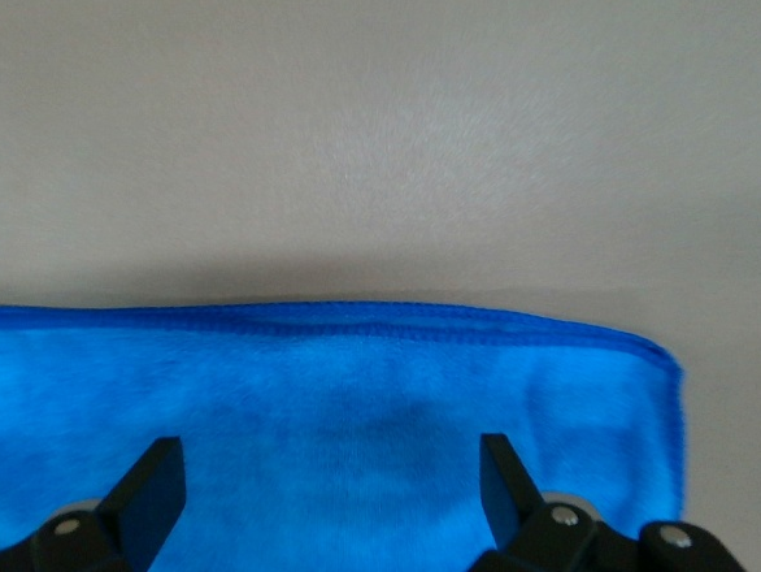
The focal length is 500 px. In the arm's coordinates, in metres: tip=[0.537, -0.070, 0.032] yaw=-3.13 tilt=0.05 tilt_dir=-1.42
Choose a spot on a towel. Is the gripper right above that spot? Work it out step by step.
Towel: at (329, 421)
Going straight down, the gripper lands at: (338, 407)
Error right in the picture ≈ -0.004 m
Error up in the picture ≈ -0.006 m
Picture right, in the arm's axes = (cos(yaw), sin(yaw)) = (cos(-3.13), sin(-3.13)) = (-1.000, -0.012)
Picture up, in the arm's axes = (-sin(yaw), cos(yaw)) = (0.012, -1.000)
Move = error right * picture right + error up * picture up = -0.004 * (-1.000, -0.012) + (-0.006) * (0.012, -1.000) = (0.004, 0.006) m
Target = tip + move = (0.537, -0.070) + (0.004, 0.006) = (0.541, -0.064) m
Distance to move = sqrt(0.004^2 + 0.006^2) = 0.007 m
Lined up (within 0.02 m)? 0.007 < 0.02, so yes
